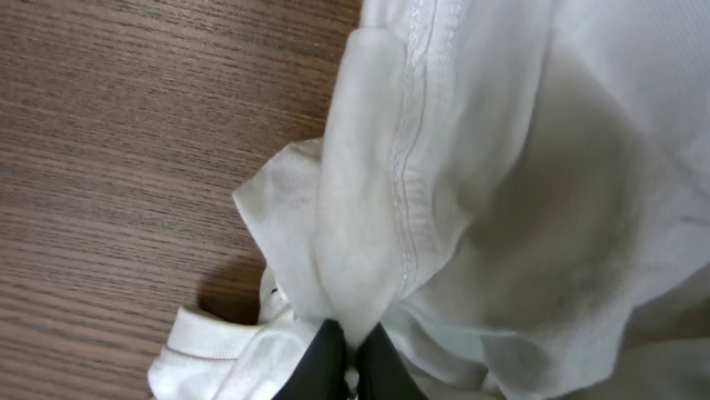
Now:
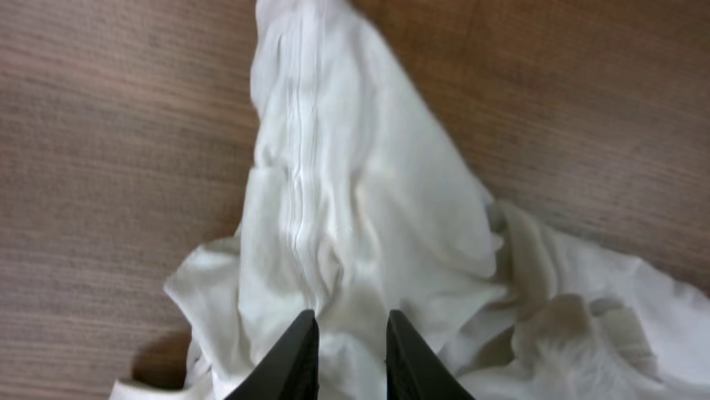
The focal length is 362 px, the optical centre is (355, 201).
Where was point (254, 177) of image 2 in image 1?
[361, 46]
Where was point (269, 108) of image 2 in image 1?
out of view
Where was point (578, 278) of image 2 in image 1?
out of view
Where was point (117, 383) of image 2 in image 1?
[181, 310]
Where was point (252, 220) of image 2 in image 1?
[357, 106]
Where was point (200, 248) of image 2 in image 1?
[286, 147]
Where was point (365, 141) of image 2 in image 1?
out of view
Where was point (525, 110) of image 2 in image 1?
out of view
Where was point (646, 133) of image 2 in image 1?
out of view
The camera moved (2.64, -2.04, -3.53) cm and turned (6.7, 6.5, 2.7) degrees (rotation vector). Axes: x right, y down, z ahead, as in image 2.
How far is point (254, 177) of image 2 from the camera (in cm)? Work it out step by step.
Same point in image 1: (361, 46)
Lens distortion: small
With the camera's turn undone = (361, 46) rotated by (-6.7, -6.5, -2.7) degrees = (314, 94)
Shift in y = 94 − 177 = -83 px
Pixels from centre = 94 − 201 = -107 px
Depth = (focal length × move down − pixels from centre × move ahead) / shift = (362 × (-2.04) − (-107) × (-3.53)) / (-83) = (-738.48 − 377.71) / (-83) = -1116.19 / (-83) = 13.4 cm
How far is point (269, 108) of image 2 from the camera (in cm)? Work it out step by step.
Same point in image 1: out of view, so can't triangulate
Depth by eye ≈ 13.0 cm
